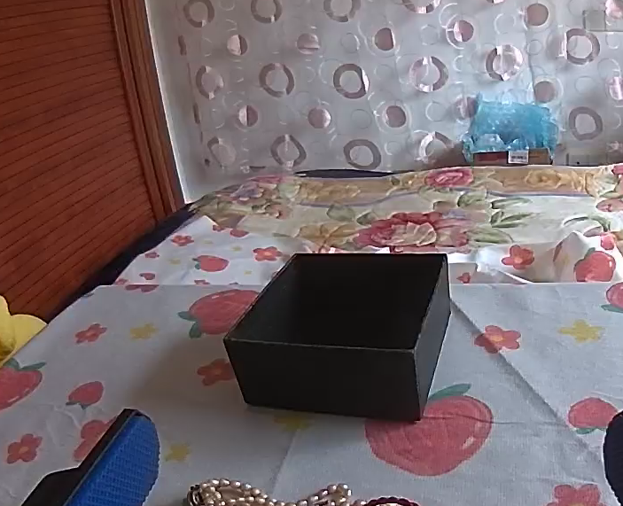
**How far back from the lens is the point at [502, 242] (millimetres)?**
Somewhere near 1140 mm.

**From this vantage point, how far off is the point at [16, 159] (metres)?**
It's about 1.022 m away.

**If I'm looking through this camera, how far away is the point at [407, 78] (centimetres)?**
The point at [407, 78] sits about 209.8 cm away.

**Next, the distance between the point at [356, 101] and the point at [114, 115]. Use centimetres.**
My estimate is 113.4 cm.

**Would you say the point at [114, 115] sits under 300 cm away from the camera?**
Yes.

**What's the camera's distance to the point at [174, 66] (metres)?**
The camera is 2.340 m from the point at [174, 66].

